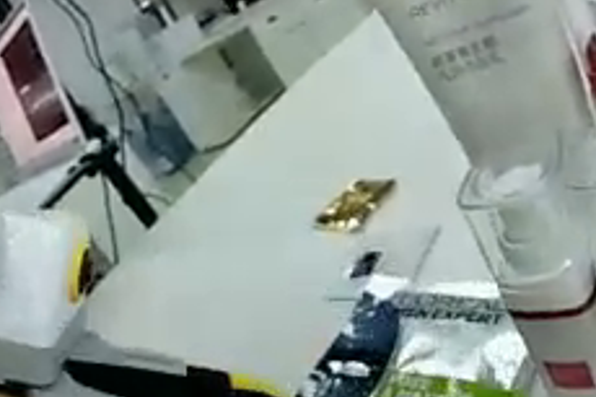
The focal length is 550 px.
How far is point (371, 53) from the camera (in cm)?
88.5
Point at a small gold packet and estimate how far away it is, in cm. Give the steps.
Location: (358, 201)
Endpoints: (330, 229), (380, 179)
Apparent size = √((380 − 330)² + (229 − 179)²) = 71 px
True size ≈ 6.1 cm
Depth = focal length × true size ÷ apparent size = 550 × 6.1 ÷ 71 = 47.3 cm
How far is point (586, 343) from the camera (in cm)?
14.7
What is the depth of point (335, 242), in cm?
42.3
